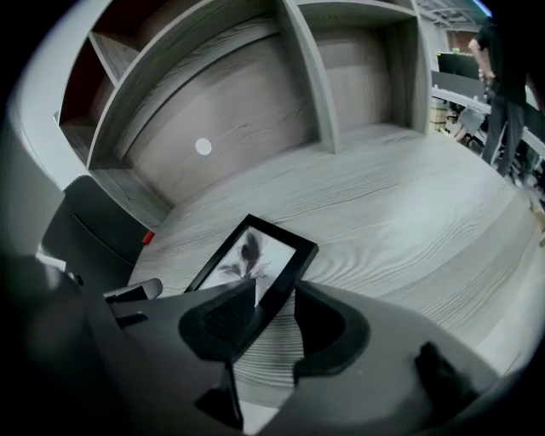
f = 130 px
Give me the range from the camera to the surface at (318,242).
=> approx. 13.2 centimetres
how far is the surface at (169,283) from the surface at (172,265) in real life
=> approx. 4.1 centimetres
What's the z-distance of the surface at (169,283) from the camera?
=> approx. 18.2 centimetres
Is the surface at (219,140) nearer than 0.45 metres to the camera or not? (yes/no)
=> yes
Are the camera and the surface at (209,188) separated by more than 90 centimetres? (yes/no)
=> no
